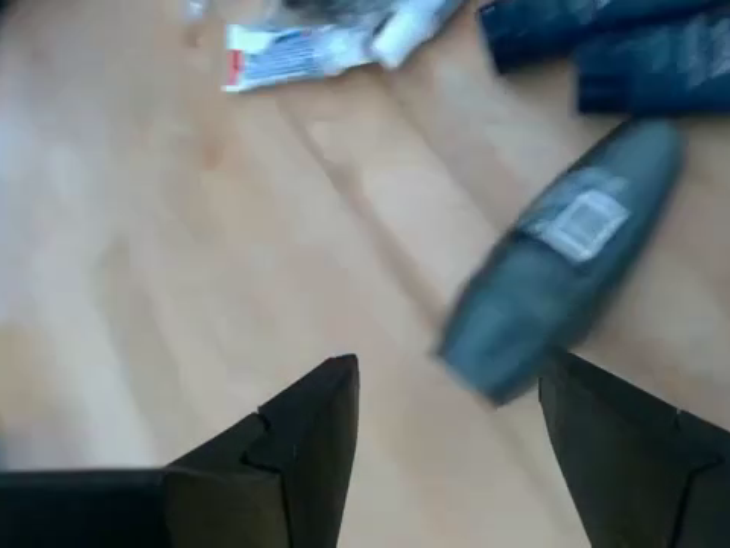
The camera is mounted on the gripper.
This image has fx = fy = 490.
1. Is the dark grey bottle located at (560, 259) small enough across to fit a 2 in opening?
Yes
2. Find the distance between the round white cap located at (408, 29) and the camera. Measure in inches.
8.7
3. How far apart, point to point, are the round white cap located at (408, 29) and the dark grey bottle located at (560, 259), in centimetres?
13.3
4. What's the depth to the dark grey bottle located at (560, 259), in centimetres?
15.6
